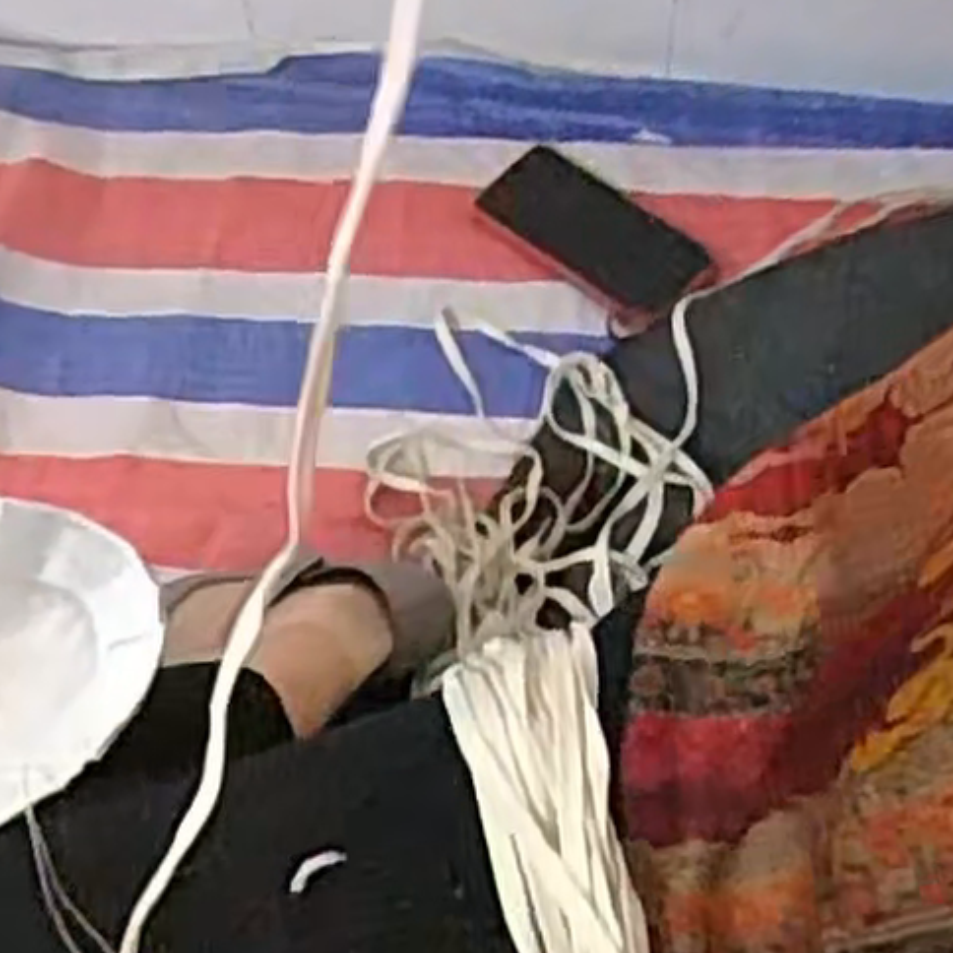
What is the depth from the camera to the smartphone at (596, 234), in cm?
95.3
